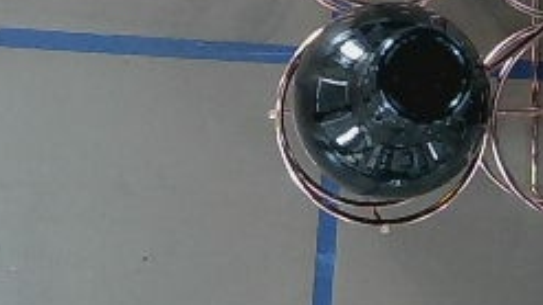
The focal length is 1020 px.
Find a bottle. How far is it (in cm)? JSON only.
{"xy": [392, 91], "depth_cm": 26.7}
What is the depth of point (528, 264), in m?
0.524
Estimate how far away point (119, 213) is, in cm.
52.0
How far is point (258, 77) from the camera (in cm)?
51.9
